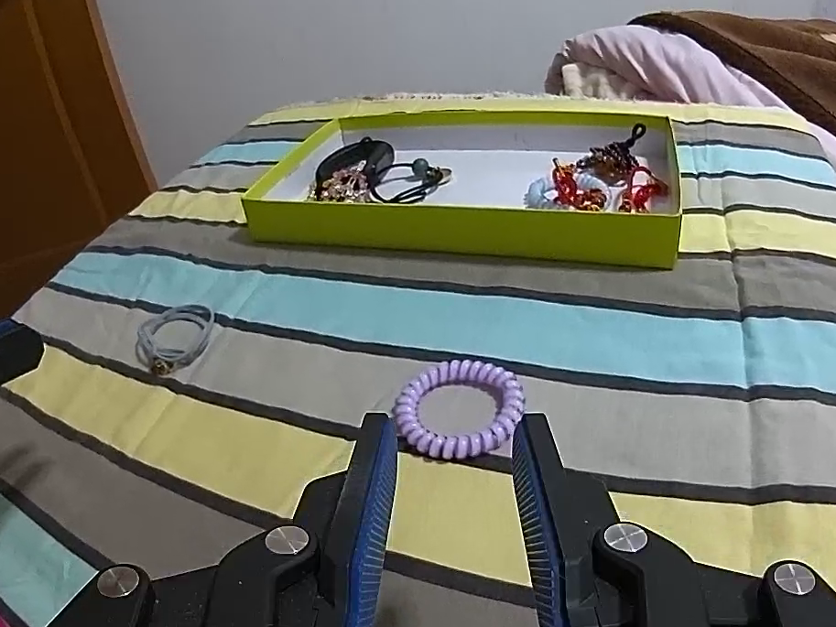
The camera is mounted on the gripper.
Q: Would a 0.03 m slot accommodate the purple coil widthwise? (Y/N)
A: N
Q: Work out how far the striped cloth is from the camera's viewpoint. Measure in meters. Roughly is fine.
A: It's 0.22 m away.
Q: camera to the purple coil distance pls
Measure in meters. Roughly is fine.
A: The camera is 0.24 m from the purple coil.
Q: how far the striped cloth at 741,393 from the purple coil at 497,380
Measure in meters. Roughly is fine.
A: Straight line: 0.11 m.
